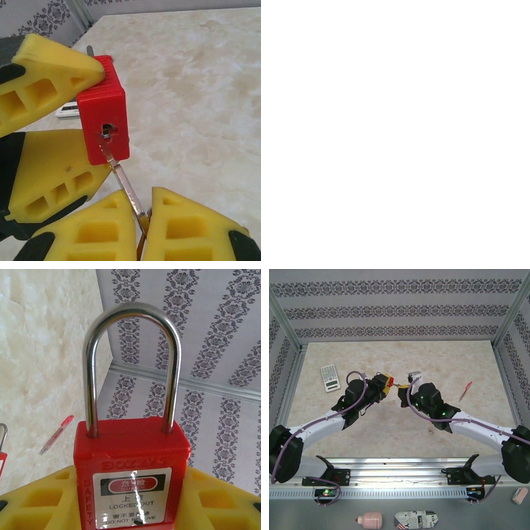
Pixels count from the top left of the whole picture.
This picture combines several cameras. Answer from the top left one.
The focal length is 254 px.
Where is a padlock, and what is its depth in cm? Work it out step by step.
Location: (104, 106)
Endpoints: (79, 113), (125, 105)
Apparent size = √((125 - 79)² + (113 - 105)²) = 47 px
Real size ≈ 1.9 cm
Depth = focal length × real size / apparent size = 254 × 1.9 / 47 = 10.3 cm
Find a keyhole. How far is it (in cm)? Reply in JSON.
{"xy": [106, 127], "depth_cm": 11.5}
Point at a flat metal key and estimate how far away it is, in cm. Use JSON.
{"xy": [123, 180], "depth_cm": 8.7}
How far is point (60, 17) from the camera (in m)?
0.755
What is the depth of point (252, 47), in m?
0.426
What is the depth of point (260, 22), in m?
0.459
